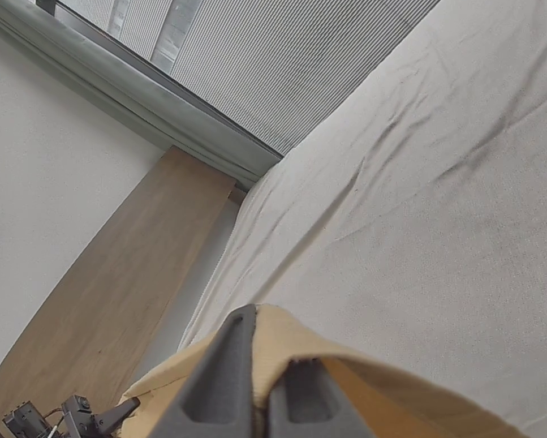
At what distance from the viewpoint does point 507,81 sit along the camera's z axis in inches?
12.87

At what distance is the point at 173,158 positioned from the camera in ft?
4.602

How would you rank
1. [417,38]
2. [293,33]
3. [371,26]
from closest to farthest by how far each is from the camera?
[417,38]
[371,26]
[293,33]

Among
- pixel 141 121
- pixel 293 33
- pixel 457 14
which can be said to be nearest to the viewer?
pixel 457 14

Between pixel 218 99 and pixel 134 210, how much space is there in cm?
65.9

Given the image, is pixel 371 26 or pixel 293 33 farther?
pixel 293 33

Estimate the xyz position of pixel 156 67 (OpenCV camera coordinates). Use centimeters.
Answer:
(-60.0, -75.1, 128.6)

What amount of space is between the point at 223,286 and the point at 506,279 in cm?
85.6

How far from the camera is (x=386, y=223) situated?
1.479ft

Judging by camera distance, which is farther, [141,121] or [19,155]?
[141,121]

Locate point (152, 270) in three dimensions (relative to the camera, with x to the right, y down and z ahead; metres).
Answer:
(-0.471, 0.213, 1.115)

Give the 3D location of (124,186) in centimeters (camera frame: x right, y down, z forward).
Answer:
(-69.8, -13.3, 127.7)

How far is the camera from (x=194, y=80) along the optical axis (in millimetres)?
1288

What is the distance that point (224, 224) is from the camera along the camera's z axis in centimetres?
145.4

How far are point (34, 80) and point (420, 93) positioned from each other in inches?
71.05

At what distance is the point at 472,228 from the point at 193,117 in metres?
1.220

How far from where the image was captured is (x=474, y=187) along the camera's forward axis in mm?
323

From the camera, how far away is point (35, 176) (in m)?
1.038

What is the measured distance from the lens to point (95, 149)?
126.3 cm

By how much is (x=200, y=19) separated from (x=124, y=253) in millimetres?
1036

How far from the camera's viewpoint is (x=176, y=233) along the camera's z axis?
123.6cm

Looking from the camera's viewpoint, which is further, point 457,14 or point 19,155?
point 19,155

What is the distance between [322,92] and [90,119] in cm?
119.1
